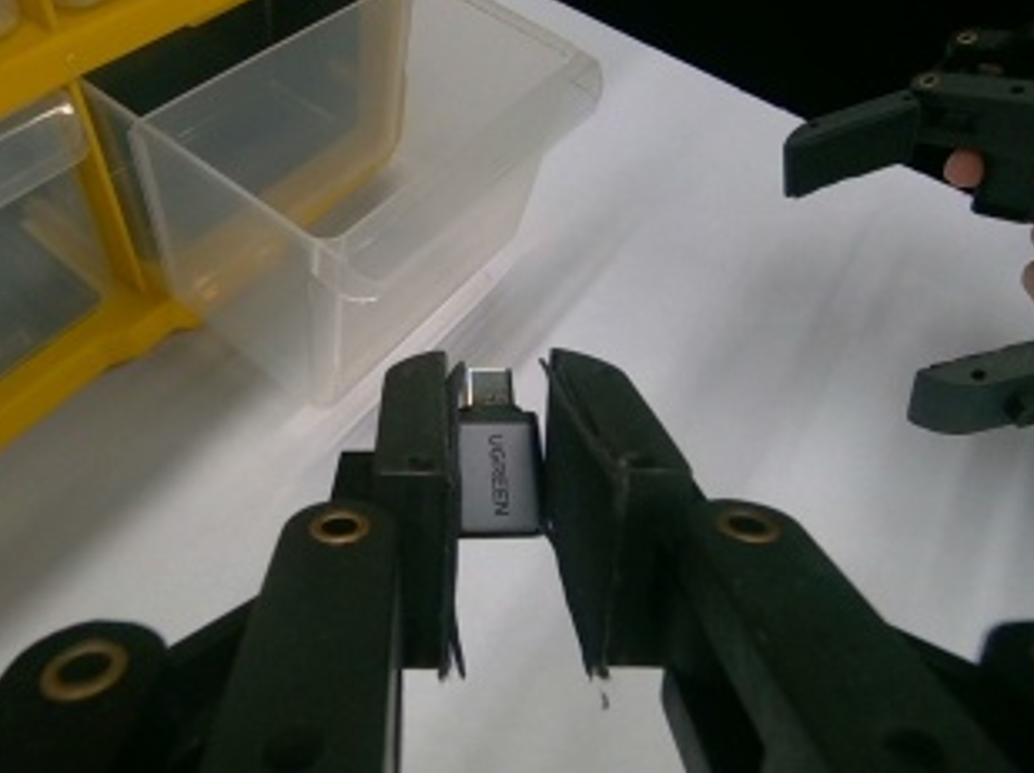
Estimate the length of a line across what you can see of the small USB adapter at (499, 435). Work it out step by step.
Actual size ≈ 2.2 cm
Endpoints: (497, 368), (502, 532)
Size in pixels = √((502 - 497)² + (532 - 368)²) = 164 px
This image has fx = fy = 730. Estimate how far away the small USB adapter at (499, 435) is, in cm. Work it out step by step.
Distance = focal length · actual size / size in pixels = 730 · 2.2 / 164 = 9.8 cm
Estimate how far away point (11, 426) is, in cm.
22.6
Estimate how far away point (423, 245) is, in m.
0.18
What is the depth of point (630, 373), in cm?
28.2
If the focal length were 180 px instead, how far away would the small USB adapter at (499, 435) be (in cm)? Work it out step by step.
Distance = focal length · actual size / size in pixels = 180 · 2.2 / 164 = 2.4 cm
